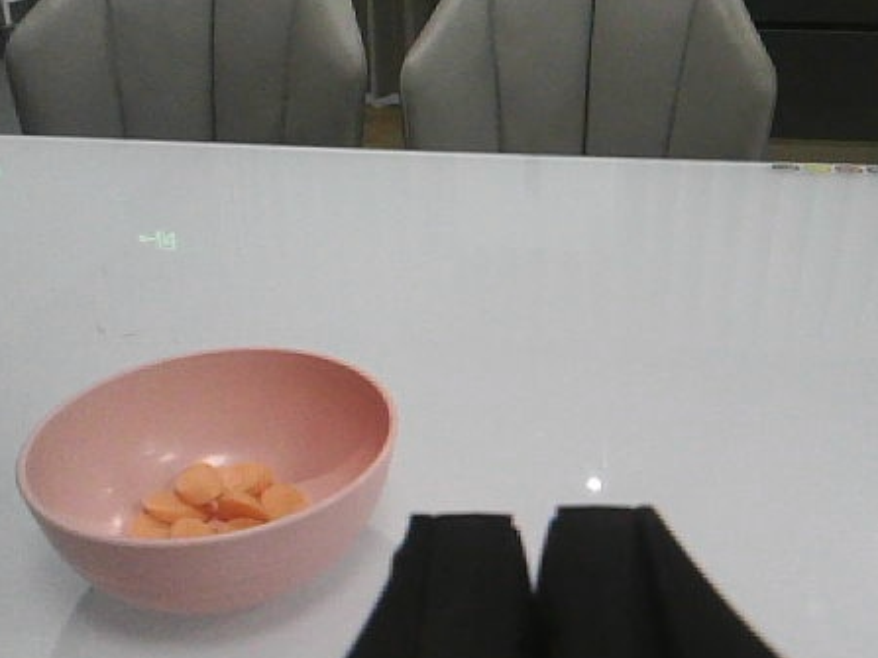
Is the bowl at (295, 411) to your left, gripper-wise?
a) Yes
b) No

a

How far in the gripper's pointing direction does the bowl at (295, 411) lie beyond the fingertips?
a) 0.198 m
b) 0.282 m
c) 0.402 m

b

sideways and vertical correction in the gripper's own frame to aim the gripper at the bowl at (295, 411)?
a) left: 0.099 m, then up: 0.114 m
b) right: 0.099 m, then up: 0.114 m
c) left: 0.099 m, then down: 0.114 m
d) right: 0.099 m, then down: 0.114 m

c

